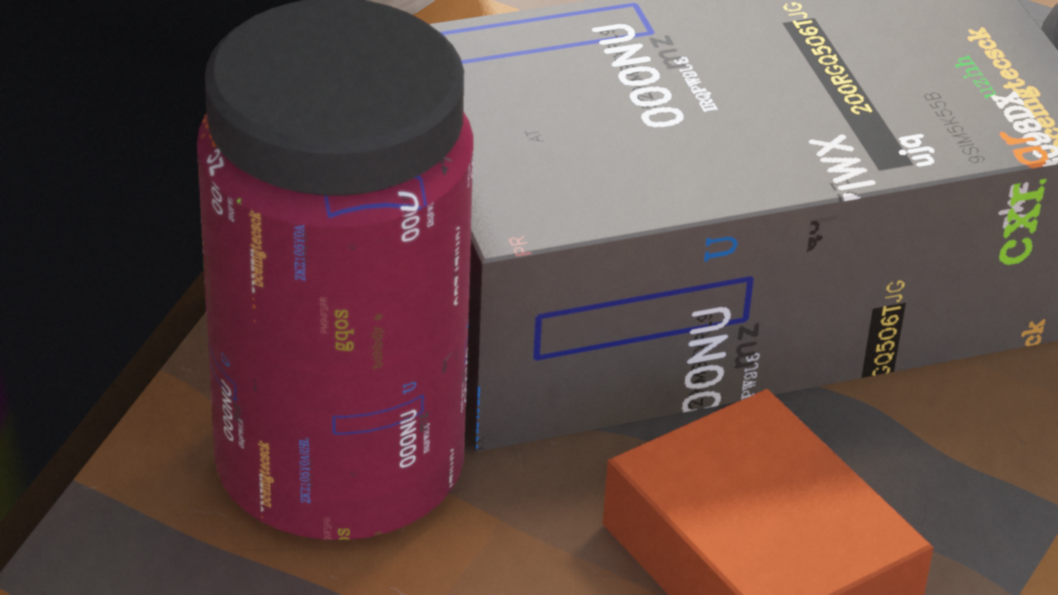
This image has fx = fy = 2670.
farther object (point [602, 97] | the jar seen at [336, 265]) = point [602, 97]
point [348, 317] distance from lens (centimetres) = 59.0
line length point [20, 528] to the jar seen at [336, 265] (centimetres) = 11.5
